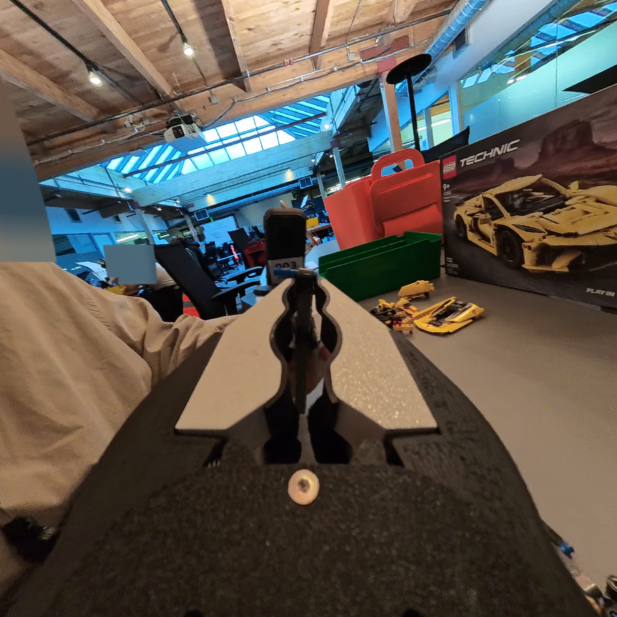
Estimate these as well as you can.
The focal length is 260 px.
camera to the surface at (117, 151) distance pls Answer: 4.26 m from the camera.
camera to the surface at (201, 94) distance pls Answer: 4.17 m from the camera.
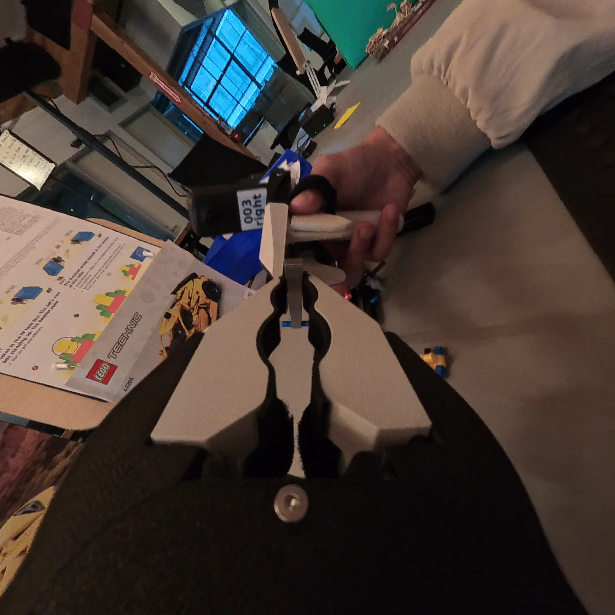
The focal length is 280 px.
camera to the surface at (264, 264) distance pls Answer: 0.17 m from the camera.
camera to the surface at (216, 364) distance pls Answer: 0.08 m from the camera.
